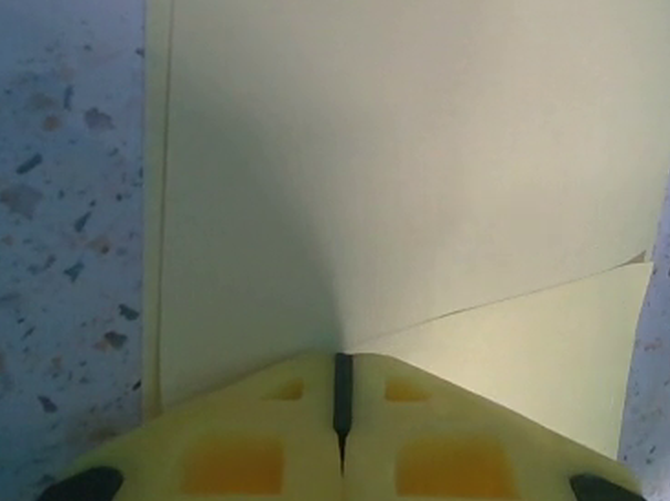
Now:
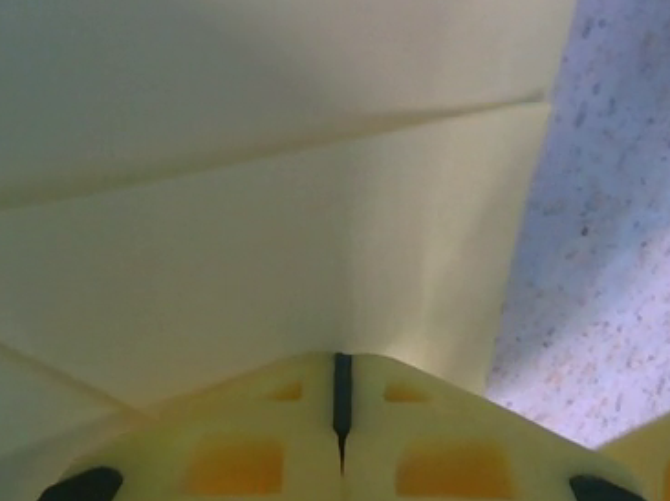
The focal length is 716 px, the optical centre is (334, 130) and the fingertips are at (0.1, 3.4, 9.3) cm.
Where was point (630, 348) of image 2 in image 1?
out of view
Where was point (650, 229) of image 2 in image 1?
out of view
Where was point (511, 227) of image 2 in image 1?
[619, 365]
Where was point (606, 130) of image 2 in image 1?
out of view
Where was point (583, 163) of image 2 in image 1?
out of view
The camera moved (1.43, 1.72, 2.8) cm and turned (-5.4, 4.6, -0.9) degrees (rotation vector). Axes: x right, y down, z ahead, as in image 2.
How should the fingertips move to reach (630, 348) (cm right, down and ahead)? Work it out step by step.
Match in image 1: out of view, so can't triangulate
Estimated depth ≈ 17.7 cm
Right of the camera = (x - centre x) · depth / focal length = (630 - 334) · 17.7 / 716 = 7.3 cm
Down from the camera = (y - centre y) · depth / focal length = (348 - 130) · 17.7 / 716 = 5.4 cm
Offset = (right, down, depth) - fingertips = (7.3, 5.4, 17.7) - (0.1, 3.4, 9.3) = (7.2, 2.0, 8.4) cm
Is that point where the fingertips would close? no
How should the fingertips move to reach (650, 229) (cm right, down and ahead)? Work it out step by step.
Match in image 1: out of view, so can't triangulate
Estimated depth ≈ 16.0 cm
Right of the camera = (x - centre x) · depth / focal length = (650 - 334) · 16.0 / 716 = 7.1 cm
Down from the camera = (y - centre y) · depth / focal length = (229 - 130) · 16.0 / 716 = 2.2 cm
Offset = (right, down, depth) - fingertips = (7.1, 2.2, 16.0) - (0.1, 3.4, 9.3) = (7.0, -1.2, 6.7) cm
Is that point where the fingertips would close? no
